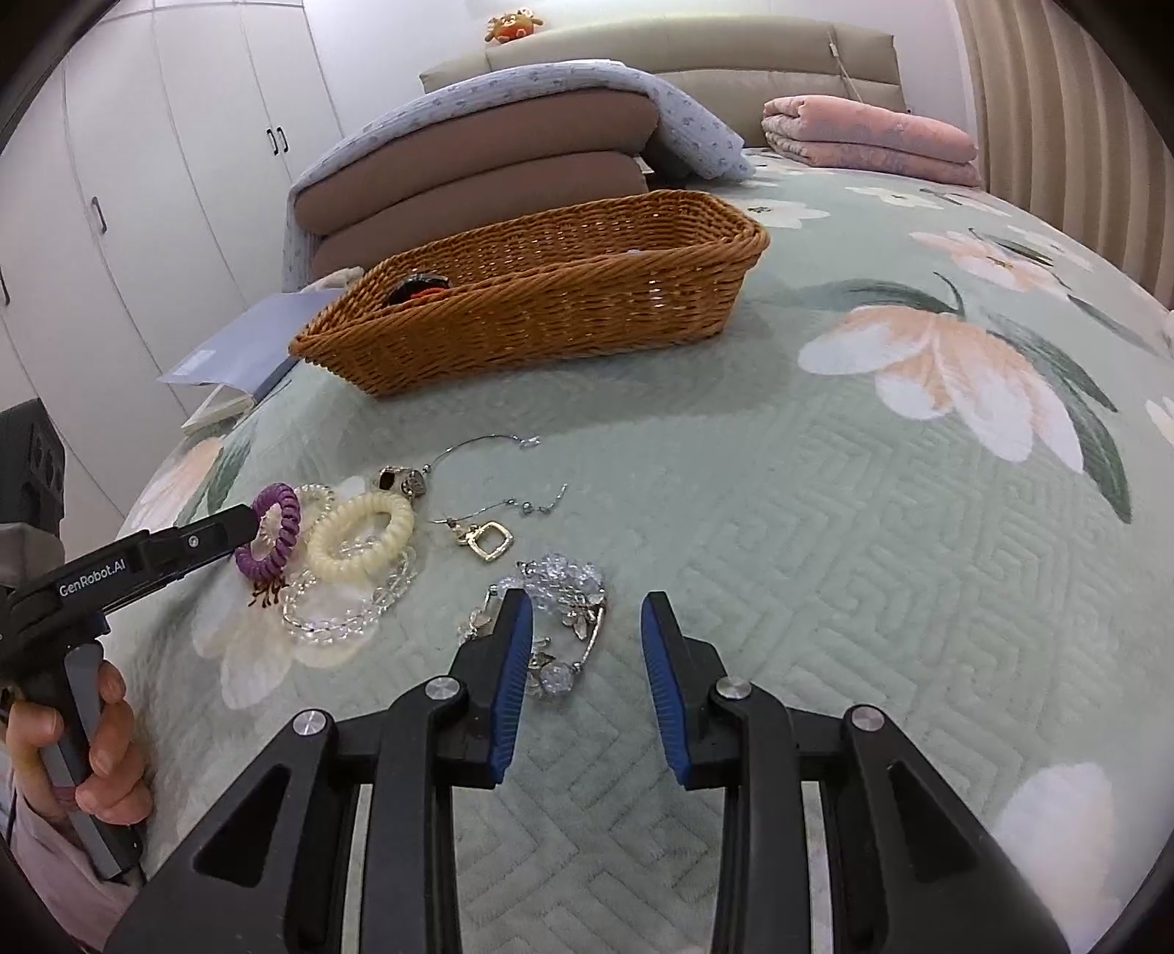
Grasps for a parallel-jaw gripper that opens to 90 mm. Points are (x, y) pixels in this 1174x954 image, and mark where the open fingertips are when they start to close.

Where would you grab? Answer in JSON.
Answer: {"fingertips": [[348, 489], [379, 613]]}

